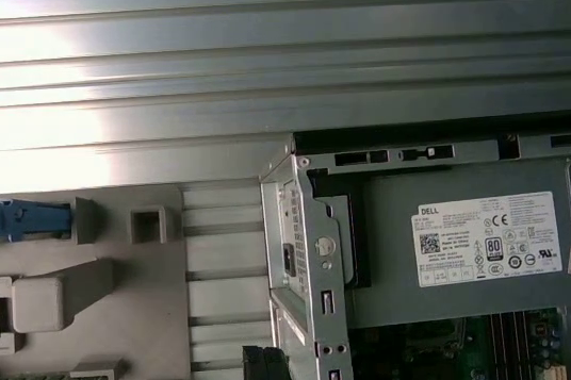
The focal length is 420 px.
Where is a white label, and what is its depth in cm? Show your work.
Location: (490, 238)
Opposite edges: (414, 247), (556, 230)
Size in the image = sqrt((556 - 414)^2 + (247 - 230)^2) = 143 px
Real size: about 7.7 cm
Distance from the camera = focal length * real size / size in the image = 420 * 7.7 / 143 = 22.6 cm
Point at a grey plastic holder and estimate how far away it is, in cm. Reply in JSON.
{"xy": [133, 309], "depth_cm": 36.4}
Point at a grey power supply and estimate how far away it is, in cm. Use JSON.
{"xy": [466, 275], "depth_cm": 21.8}
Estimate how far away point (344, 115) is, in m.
0.379
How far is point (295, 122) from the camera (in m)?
0.378
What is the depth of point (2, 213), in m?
0.222
